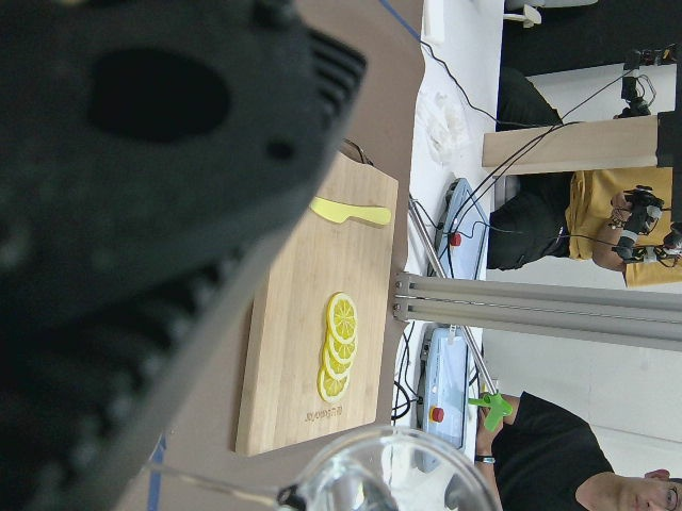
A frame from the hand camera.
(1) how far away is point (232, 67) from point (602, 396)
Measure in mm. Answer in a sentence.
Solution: The actual distance between point (602, 396) and point (232, 67) is close to 2563 mm.
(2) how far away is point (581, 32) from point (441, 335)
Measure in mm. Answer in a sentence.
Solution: The actual distance between point (441, 335) and point (581, 32) is close to 1864 mm.
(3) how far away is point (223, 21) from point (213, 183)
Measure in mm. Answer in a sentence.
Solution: The actual distance between point (213, 183) and point (223, 21) is close to 24 mm.
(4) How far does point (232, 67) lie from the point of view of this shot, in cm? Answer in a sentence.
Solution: Looking through the camera, point (232, 67) is about 6.5 cm away.
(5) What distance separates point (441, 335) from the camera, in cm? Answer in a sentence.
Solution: The distance between the lens and point (441, 335) is 105.5 cm.
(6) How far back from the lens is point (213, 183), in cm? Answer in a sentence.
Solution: Point (213, 183) appears at a camera distance of 6.1 cm.
